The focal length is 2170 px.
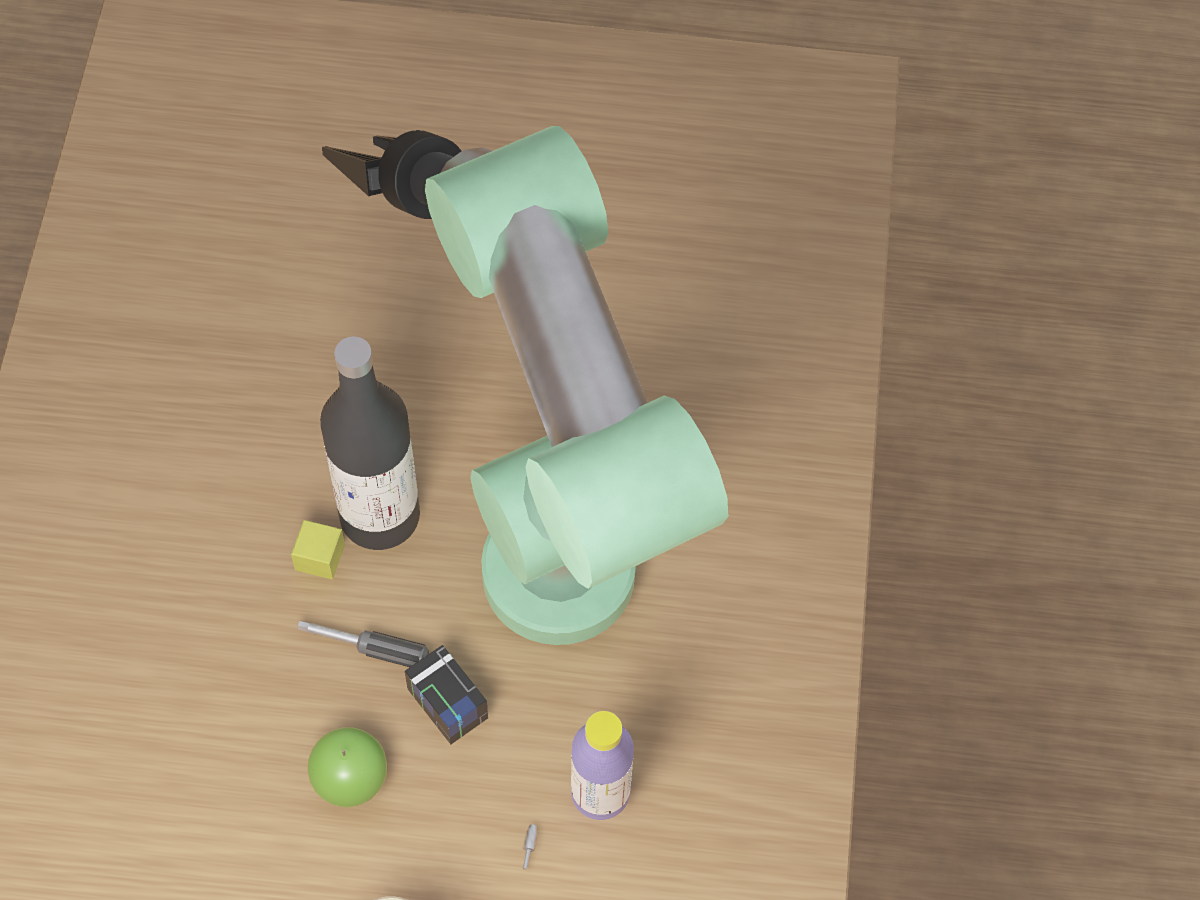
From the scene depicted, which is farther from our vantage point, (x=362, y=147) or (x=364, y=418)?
(x=362, y=147)

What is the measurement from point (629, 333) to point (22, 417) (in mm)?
594

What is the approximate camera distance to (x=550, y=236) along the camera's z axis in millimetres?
1746

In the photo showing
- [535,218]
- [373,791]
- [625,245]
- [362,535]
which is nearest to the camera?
[535,218]

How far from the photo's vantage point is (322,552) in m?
1.989

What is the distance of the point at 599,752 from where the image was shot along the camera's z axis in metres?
1.796

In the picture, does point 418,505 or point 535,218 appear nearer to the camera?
point 535,218

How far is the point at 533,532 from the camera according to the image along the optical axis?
1.821m

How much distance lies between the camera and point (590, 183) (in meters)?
1.777

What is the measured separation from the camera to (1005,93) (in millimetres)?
3091

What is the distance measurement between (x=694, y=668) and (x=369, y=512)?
32.8 centimetres

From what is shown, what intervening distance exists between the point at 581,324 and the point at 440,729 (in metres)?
0.447

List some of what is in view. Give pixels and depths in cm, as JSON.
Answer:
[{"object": "screwdriver", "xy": [374, 644], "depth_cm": 196.5}, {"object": "box", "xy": [446, 694], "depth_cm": 191.7}]

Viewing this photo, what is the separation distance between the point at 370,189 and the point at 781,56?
1.883 ft

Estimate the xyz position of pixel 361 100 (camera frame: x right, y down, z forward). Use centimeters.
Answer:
(-25.0, -36.6, 227.4)

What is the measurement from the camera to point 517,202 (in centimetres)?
176.2

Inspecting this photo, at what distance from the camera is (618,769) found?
5.952 feet

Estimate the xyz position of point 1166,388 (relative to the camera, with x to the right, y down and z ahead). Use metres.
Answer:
(0.749, -0.081, 2.869)
